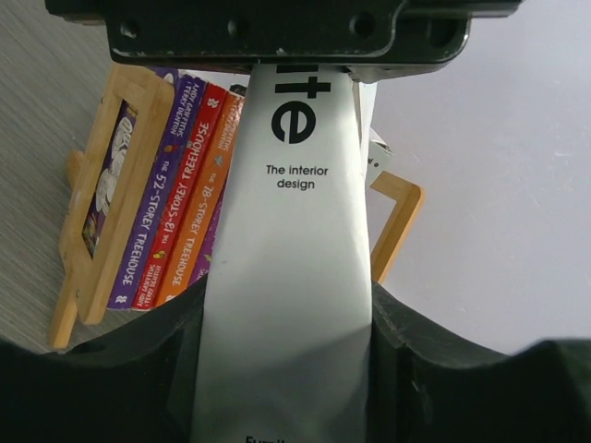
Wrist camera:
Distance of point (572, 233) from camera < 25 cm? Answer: No.
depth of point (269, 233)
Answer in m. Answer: 0.099 m.
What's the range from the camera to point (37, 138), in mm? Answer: 442 mm.
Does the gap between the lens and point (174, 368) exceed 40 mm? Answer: Yes.
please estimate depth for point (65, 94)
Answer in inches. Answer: 19.0 in.
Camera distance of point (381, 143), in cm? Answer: 34.7 cm.
